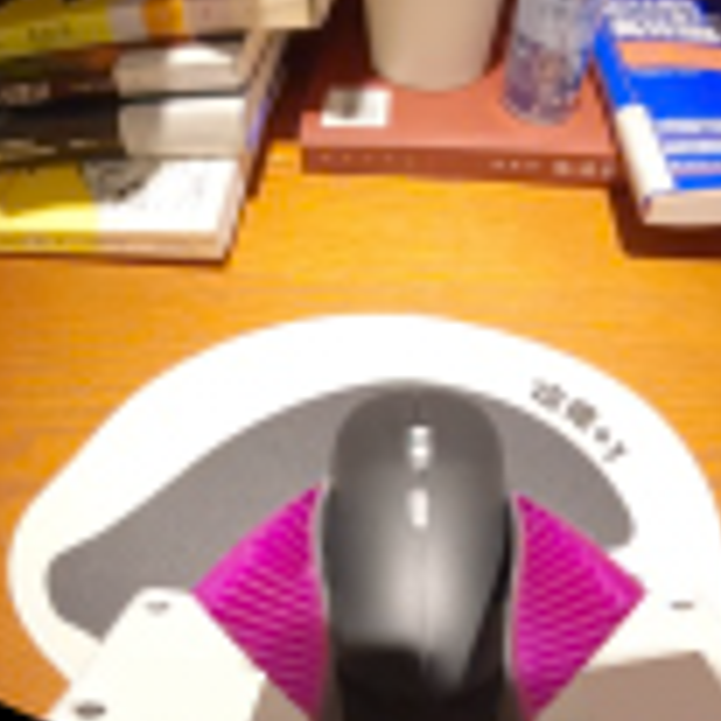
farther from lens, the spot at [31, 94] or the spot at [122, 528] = the spot at [31, 94]
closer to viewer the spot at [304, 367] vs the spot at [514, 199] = the spot at [304, 367]
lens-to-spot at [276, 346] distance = 250 millimetres
